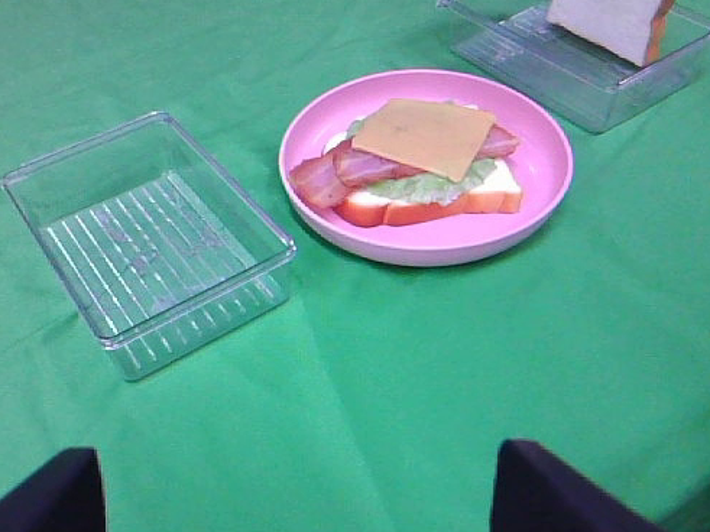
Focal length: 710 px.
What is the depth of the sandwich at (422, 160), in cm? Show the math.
True size: about 15.7 cm
Edge pixels: (294, 168), (510, 155)
Size in pixels = sqrt((510 - 294)^2 + (168 - 155)^2) = 216 px
Distance from the camera = focal length * true size / size in pixels = 710 * 15.7 / 216 = 51.6 cm
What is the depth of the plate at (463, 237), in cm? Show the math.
True size: about 20.8 cm
Edge pixels: (279, 167), (571, 167)
Size in pixels = 571 - 279 = 292 px
Distance from the camera = focal length * true size / size in pixels = 710 * 20.8 / 292 = 50.6 cm
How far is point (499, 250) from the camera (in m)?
0.480
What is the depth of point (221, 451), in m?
0.407
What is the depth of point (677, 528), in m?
0.400
